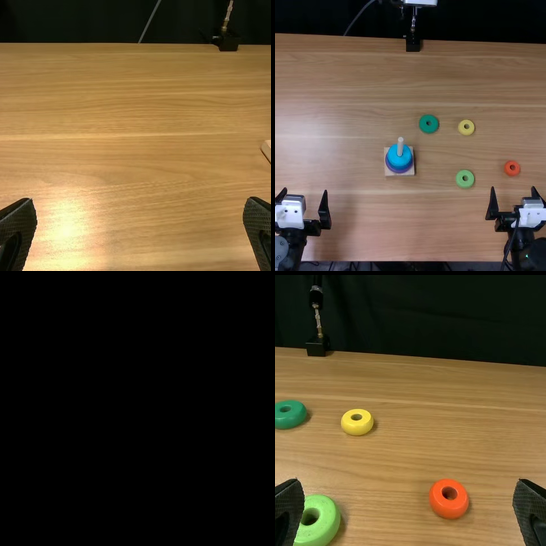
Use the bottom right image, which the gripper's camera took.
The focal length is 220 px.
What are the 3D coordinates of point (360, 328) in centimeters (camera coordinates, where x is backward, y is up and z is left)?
(-67.3, 25.4, 15.6)

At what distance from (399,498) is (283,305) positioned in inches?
26.34

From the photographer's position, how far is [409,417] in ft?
1.237

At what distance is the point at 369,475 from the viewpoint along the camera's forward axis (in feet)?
0.896

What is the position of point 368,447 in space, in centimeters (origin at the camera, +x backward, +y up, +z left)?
(-31.2, -5.3, 6.0)

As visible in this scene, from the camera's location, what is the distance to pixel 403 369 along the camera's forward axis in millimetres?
530

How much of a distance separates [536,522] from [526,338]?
0.684 meters

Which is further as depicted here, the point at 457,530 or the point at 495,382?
the point at 495,382

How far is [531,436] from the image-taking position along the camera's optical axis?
36.2 cm

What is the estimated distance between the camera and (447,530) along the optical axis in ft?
0.736

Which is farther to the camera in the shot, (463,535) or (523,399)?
(523,399)

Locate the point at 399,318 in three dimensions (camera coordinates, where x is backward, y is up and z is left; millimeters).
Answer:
(-648, 274, 33)

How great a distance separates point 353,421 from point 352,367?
236 mm

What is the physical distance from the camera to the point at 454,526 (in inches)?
9.04

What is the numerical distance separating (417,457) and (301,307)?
595 mm

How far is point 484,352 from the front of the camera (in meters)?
0.677

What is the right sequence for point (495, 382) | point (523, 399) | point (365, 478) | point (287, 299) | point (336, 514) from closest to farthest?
point (336, 514)
point (365, 478)
point (523, 399)
point (495, 382)
point (287, 299)

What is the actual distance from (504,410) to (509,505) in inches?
8.19

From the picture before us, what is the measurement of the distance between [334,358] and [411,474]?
401mm

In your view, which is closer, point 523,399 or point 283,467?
point 283,467

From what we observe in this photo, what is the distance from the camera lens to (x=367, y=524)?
8.81 inches

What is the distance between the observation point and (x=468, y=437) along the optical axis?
0.348m

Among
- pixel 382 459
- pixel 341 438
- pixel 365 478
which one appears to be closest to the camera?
pixel 365 478
